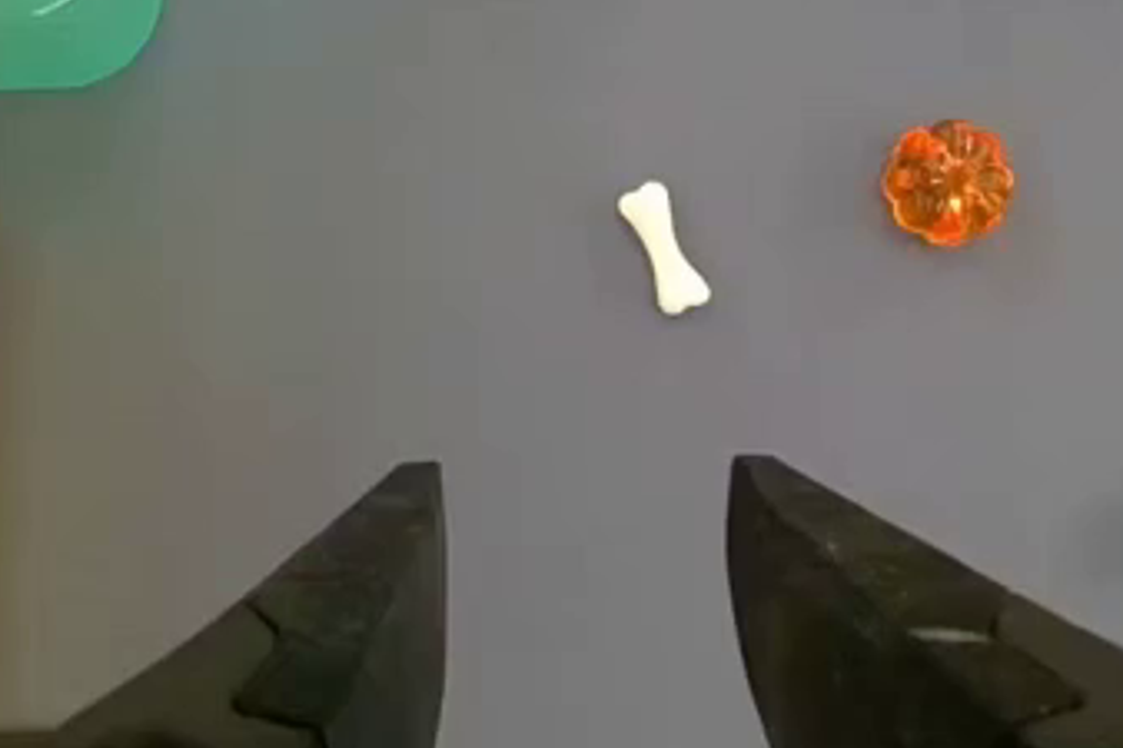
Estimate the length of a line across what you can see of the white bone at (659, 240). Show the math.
True size ~ 2.4 cm
Edge pixels: (638, 191), (688, 307)
Apparent size = sqrt((688 - 638)**2 + (307 - 191)**2) = 126 px
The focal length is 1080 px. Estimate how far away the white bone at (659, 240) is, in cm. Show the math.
Distance from the camera = focal length * true size / apparent size = 1080 * 2.4 / 126 = 20.6 cm
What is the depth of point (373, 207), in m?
0.208
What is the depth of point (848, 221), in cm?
20.8
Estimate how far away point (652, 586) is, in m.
0.199
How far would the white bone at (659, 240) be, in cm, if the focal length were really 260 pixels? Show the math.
Distance from the camera = focal length * true size / apparent size = 260 * 2.4 / 126 = 5.0 cm
